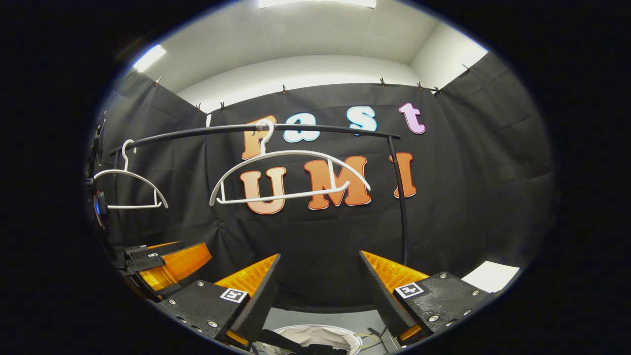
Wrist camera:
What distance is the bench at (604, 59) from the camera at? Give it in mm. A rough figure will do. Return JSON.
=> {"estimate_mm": null}
Give the pixel coordinates of a rail. Return JSON.
=> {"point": [254, 127]}
Tell me if point (356, 93) is beyond 670 millimetres from the camera. Return JSON.
=> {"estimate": true}
